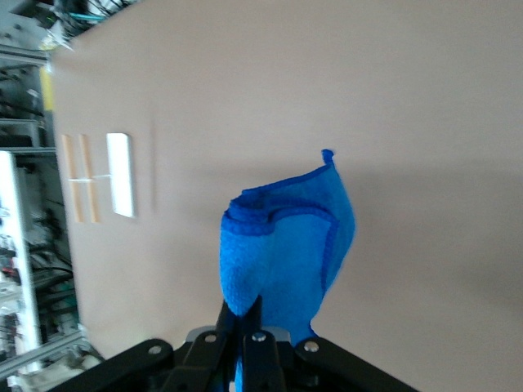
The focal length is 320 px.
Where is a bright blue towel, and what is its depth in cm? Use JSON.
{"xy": [288, 230], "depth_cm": 14.9}
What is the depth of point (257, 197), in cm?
14.6
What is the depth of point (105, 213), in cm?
104.8
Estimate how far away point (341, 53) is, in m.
0.441
